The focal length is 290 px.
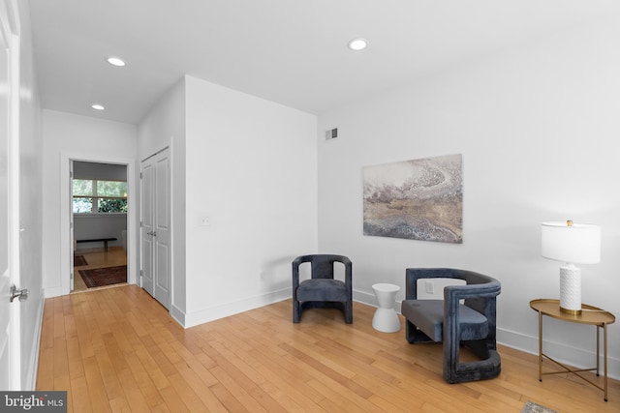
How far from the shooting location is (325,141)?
4.39m

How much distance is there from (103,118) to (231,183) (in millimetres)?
2718

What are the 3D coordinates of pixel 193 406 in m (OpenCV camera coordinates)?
(-0.76, 1.31, 1.90)

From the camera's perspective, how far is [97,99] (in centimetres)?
379

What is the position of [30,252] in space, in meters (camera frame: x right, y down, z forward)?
(-2.05, 0.34, 2.14)

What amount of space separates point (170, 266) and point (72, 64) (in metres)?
2.34

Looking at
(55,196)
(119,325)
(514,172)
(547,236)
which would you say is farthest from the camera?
(55,196)

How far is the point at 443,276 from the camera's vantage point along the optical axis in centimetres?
275

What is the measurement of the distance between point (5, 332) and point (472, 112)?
3.58 metres

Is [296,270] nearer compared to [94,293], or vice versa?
[296,270]

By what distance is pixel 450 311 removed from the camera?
2154 mm

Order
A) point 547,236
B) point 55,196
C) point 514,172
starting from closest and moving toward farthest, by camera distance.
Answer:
point 547,236 → point 514,172 → point 55,196

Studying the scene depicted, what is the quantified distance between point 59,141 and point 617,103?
6.32 meters

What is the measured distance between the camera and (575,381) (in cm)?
215

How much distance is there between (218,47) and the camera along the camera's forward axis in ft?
8.67

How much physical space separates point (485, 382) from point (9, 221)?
301 cm

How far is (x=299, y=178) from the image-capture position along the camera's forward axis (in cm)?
432

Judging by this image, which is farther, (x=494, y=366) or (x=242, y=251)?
(x=242, y=251)

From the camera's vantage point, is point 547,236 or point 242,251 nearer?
point 547,236

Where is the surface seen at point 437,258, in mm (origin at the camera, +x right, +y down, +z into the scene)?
(1378, 566, 3156)

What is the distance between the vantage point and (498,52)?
2.72 m

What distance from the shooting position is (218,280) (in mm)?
3402

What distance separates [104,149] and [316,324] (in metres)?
4.21
